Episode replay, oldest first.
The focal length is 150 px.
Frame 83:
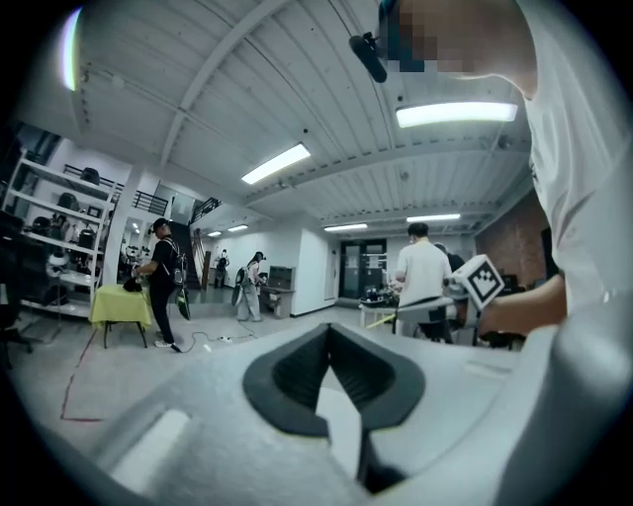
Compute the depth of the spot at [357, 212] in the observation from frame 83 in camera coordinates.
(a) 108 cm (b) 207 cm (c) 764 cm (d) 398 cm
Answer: d
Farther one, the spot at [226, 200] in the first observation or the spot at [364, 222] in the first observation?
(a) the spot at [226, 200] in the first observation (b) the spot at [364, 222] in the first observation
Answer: b
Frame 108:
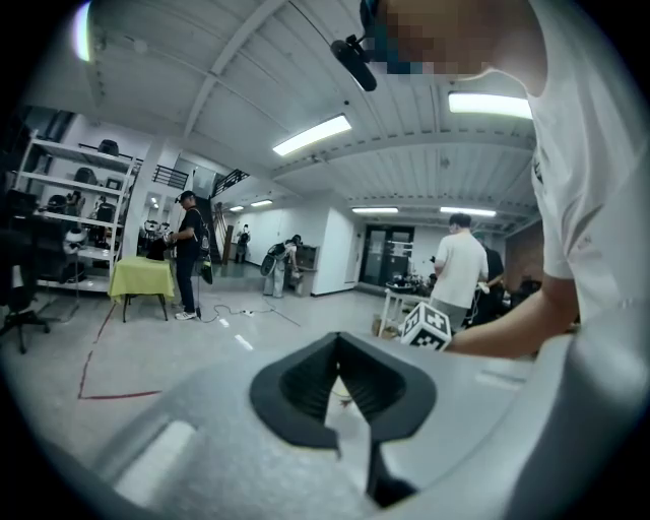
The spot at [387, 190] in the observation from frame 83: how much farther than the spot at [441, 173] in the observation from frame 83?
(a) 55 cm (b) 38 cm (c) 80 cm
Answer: c
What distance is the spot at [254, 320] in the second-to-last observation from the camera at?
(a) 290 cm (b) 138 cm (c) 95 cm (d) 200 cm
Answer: a
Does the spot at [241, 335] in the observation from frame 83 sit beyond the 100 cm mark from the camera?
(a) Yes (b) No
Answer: a
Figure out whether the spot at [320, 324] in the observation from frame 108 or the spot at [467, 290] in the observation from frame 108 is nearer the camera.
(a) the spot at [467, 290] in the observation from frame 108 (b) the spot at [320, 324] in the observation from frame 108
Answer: a
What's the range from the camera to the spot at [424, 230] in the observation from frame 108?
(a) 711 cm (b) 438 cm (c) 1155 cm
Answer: b
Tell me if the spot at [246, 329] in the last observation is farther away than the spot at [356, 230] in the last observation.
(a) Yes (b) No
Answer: b
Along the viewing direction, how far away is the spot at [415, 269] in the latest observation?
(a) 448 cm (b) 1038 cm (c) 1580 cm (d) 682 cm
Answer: a
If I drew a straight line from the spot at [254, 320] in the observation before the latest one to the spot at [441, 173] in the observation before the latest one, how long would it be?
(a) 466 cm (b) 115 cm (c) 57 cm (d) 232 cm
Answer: a
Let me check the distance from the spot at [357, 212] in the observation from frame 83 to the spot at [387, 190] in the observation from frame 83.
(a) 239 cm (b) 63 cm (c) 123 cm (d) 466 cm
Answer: c
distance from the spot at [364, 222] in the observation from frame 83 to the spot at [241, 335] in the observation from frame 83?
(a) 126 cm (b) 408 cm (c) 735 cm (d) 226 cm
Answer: b
